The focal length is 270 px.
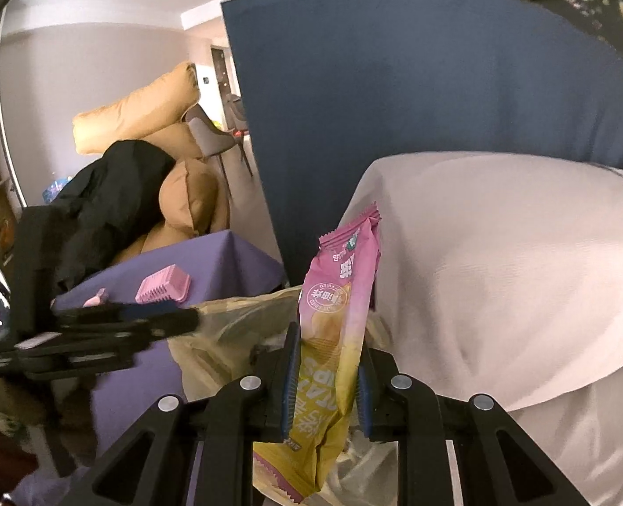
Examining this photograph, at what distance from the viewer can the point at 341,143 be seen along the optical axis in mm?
346

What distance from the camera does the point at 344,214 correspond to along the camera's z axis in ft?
1.334

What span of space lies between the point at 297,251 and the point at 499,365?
36.0 centimetres

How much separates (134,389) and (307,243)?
33.6 centimetres

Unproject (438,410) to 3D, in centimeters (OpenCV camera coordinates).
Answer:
(3.3, 4.2, 5.8)

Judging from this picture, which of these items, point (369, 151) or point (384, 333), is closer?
point (384, 333)

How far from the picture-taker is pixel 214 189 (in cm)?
64.8

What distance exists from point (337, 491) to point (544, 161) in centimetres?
43.3

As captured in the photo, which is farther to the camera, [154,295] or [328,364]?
[154,295]

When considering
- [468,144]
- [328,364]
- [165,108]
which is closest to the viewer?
[328,364]

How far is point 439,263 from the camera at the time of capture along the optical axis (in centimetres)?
13.8

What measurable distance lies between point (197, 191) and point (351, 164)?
393mm

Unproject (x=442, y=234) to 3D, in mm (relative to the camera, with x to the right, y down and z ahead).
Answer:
(79, -12, 151)

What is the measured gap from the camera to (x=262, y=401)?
70 mm

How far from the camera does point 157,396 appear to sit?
0.225m

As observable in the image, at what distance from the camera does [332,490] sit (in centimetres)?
15.7

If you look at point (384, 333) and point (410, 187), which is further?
point (384, 333)

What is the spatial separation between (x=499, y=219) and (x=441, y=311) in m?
0.076

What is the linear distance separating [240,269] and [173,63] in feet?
13.439

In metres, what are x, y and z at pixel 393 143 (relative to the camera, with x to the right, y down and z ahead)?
(0.109, -0.149, 0.336)

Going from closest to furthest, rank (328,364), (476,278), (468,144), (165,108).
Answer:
(328,364) < (476,278) < (468,144) < (165,108)

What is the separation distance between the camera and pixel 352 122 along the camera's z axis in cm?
32.8

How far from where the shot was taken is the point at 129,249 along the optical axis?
638 millimetres
